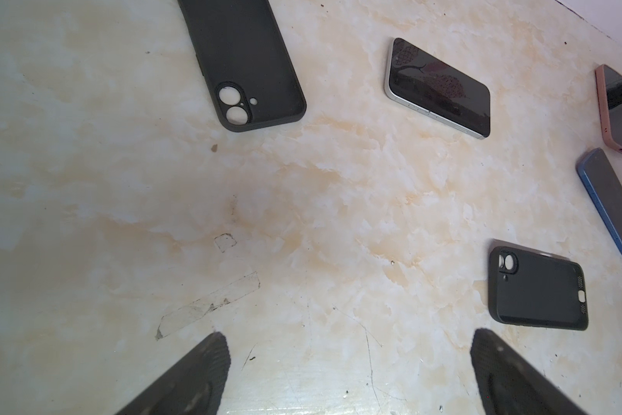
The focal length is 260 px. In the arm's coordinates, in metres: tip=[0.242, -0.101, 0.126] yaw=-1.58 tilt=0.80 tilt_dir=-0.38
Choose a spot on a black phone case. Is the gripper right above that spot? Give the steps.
Black phone case: pixel (226, 11)
Spot straight below the gripper: (293, 313)
Error right in the picture ≈ -0.072 m
Error up in the picture ≈ 0.234 m
Picture right, in the arm's axes = (cos(yaw), sin(yaw)) = (cos(-1.58), sin(-1.58)) = (-0.009, -1.000)
Picture up, in the arm's axes = (-sin(yaw), cos(yaw)) = (1.000, -0.009)
Move = error right * picture right + error up * picture up = -0.072 * (-0.009, -1.000) + 0.234 * (1.000, -0.009) = (0.235, 0.070) m
Target = tip + move = (0.242, -0.101) + (0.235, 0.070) = (0.477, -0.031) m
Distance to move = sqrt(0.235^2 + 0.070^2) = 0.245 m
Lined up (within 0.02 m)? 0.245 >= 0.02, so no
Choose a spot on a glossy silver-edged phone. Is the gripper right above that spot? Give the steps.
Glossy silver-edged phone: pixel (433, 88)
Spot straight below the gripper: (293, 313)
Error right in the picture ≈ 0.143 m
Error up in the picture ≈ 0.215 m
Picture right, in the arm's axes = (cos(yaw), sin(yaw)) = (cos(-1.58), sin(-1.58)) = (-0.009, -1.000)
Picture up, in the arm's axes = (-sin(yaw), cos(yaw)) = (1.000, -0.009)
Move = error right * picture right + error up * picture up = 0.143 * (-0.009, -1.000) + 0.215 * (1.000, -0.009) = (0.214, -0.145) m
Target = tip + move = (0.242, -0.101) + (0.214, -0.145) = (0.456, -0.246) m
Distance to move = sqrt(0.214^2 + (-0.145)^2) = 0.258 m
Lined up (within 0.02 m)? 0.258 >= 0.02, so no
